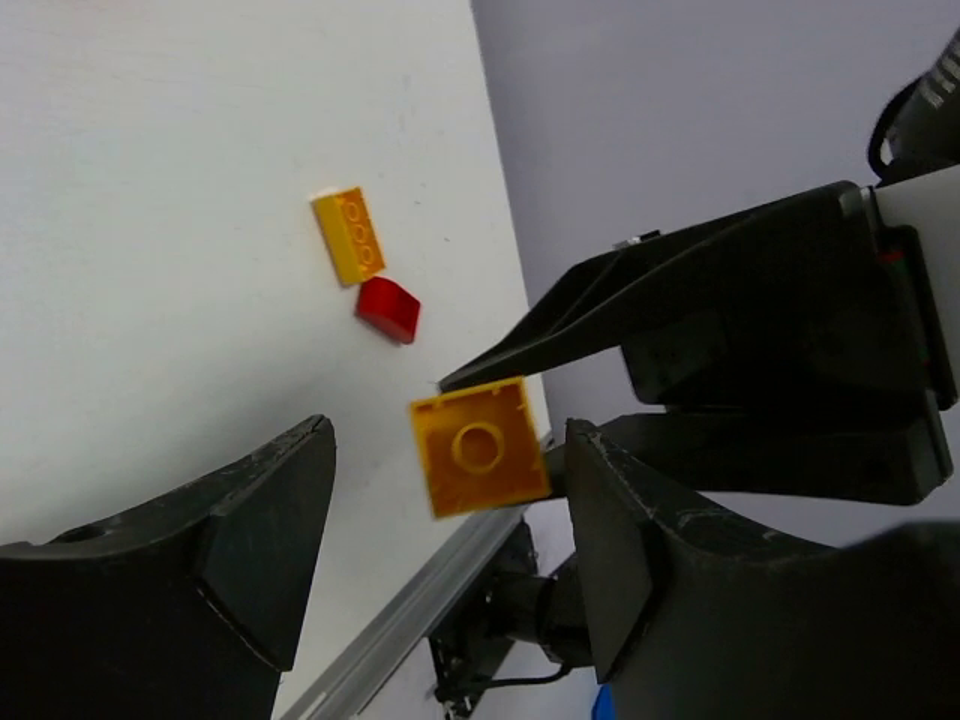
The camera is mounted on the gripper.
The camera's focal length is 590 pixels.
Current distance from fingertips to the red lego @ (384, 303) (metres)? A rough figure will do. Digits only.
0.31
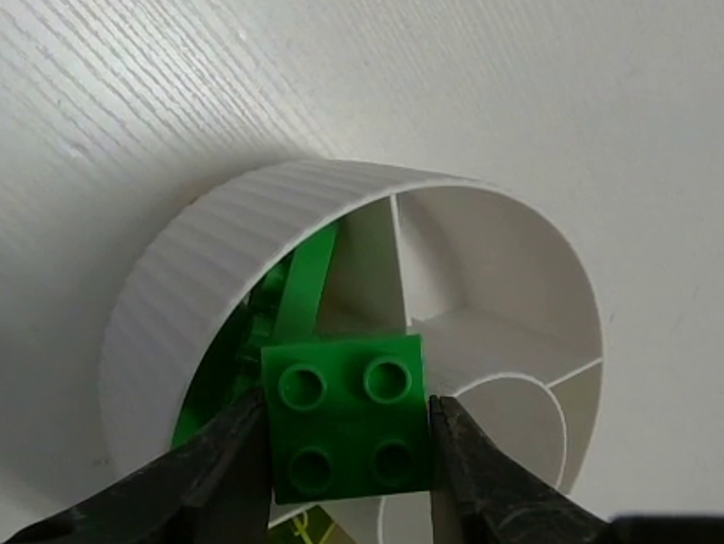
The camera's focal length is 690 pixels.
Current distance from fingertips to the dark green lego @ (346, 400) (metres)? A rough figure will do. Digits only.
0.02
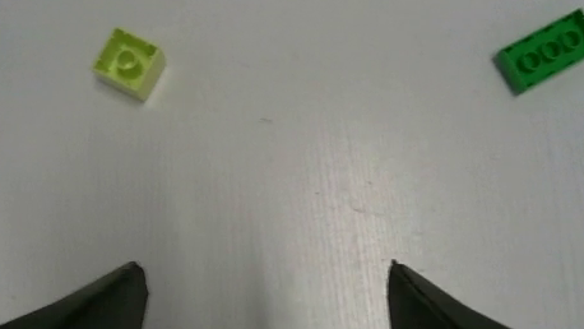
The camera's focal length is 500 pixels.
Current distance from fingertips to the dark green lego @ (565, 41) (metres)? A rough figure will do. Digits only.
0.29
